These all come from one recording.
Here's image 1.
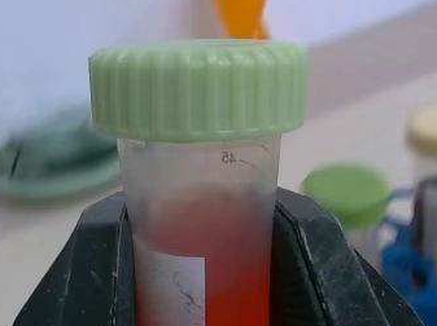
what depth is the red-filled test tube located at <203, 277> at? 0.078 m.
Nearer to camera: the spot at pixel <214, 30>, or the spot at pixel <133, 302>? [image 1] The spot at pixel <133, 302>.
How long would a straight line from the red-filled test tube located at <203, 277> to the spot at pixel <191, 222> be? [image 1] 0.009 m.
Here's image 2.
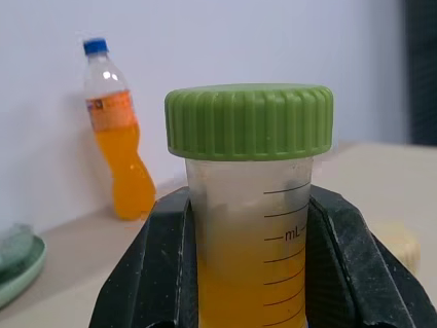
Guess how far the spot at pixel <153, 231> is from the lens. 0.075 m.
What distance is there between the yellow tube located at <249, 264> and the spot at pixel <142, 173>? 0.511 m.
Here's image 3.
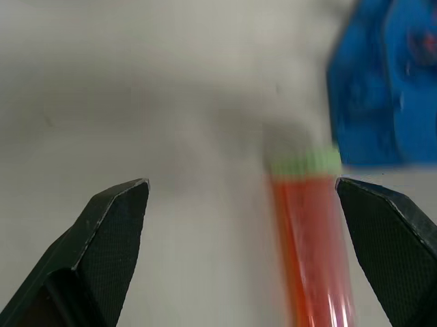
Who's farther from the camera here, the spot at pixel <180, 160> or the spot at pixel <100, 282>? The spot at pixel <180, 160>.
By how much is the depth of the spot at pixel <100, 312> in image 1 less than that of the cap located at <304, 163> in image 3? 0.087 m.
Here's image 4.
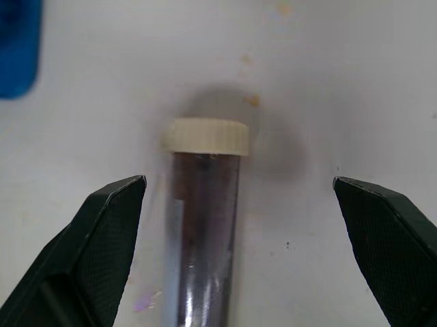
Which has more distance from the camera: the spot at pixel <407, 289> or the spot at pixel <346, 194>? The spot at pixel <346, 194>.
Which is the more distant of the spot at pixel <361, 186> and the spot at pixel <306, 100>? The spot at pixel <306, 100>.
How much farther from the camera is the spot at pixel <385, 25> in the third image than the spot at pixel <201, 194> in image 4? 0.033 m.
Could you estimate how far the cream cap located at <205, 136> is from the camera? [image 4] 0.097 m.
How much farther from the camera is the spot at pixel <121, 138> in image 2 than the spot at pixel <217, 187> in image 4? 0.446 m.
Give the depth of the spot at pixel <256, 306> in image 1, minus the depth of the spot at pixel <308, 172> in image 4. -0.034 m.
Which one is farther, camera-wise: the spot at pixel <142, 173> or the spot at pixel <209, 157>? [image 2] The spot at pixel <142, 173>.
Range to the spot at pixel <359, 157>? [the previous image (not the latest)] 0.149 m.
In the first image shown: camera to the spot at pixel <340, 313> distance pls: 0.064 m.
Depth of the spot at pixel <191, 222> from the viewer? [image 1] 0.075 m.
